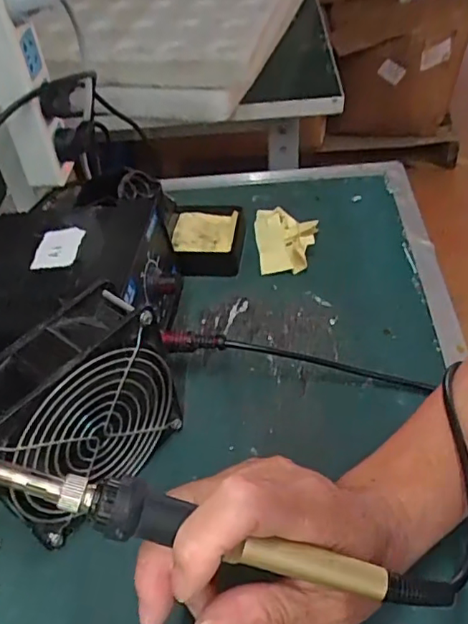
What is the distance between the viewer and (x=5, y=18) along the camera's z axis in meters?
0.447

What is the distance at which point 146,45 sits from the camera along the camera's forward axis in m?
0.659

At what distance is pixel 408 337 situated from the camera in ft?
1.399

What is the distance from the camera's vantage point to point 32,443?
0.901 ft

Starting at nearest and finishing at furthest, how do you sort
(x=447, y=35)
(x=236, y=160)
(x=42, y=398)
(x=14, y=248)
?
(x=42, y=398) → (x=14, y=248) → (x=236, y=160) → (x=447, y=35)

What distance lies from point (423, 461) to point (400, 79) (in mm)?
1687

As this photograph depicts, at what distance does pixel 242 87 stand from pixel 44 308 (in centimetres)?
42.7

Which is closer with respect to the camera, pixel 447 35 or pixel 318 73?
pixel 318 73

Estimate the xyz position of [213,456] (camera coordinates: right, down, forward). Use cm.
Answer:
(-1.4, 9.7, 37.2)

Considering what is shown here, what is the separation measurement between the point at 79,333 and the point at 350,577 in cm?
18.5

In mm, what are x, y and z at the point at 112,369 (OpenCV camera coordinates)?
(-66, 31, 300)

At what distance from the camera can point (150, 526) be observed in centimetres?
20.0

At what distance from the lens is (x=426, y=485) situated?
0.275 metres

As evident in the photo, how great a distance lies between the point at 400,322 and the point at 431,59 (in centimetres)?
161.4

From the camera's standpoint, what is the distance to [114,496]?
19.8 cm

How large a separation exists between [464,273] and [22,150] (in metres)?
1.338

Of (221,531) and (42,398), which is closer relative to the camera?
(221,531)

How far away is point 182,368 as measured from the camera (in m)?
0.420

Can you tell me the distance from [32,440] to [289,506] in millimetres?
141

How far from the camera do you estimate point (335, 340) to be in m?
0.433

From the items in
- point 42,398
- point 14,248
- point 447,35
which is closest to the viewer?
point 42,398

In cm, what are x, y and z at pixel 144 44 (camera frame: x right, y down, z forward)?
(-10.4, -30.8, 66.2)

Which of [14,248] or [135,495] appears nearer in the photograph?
[135,495]
